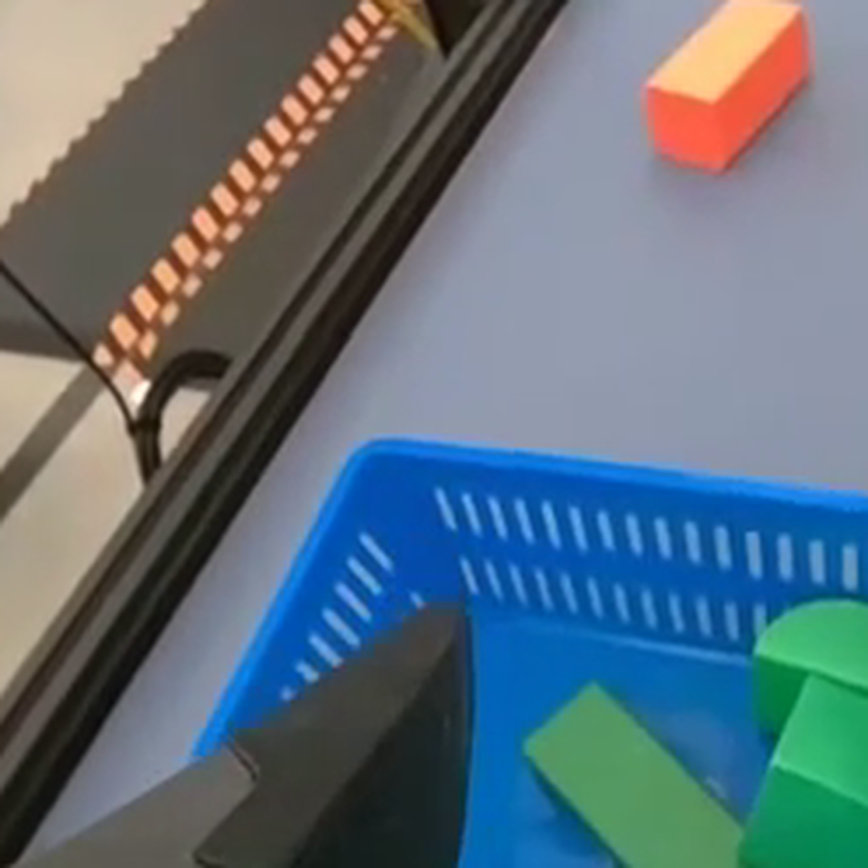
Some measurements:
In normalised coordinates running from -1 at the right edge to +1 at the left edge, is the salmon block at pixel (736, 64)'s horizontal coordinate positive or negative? negative
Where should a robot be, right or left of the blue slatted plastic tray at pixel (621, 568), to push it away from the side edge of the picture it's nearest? right
